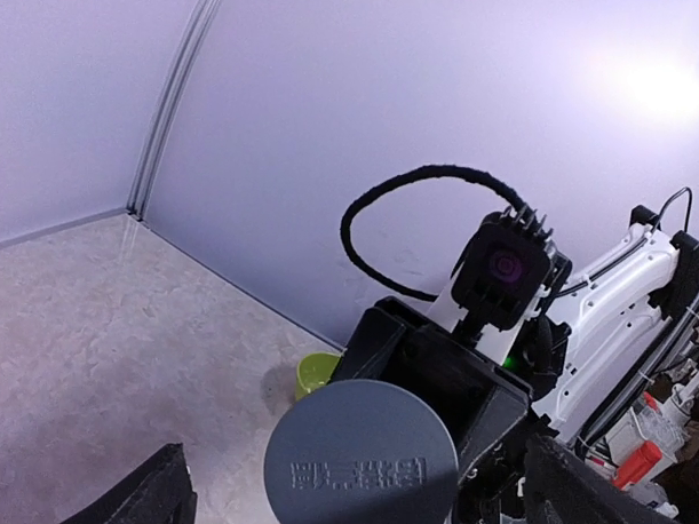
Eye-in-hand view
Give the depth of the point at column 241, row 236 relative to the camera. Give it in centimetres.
73.5 centimetres
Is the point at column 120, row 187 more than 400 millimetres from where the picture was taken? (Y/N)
Y
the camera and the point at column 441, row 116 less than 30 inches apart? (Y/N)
Y
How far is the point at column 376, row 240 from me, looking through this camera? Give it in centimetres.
66.9 centimetres
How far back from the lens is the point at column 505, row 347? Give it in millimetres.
202 millimetres
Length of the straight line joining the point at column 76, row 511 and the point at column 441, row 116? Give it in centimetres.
67.0 centimetres
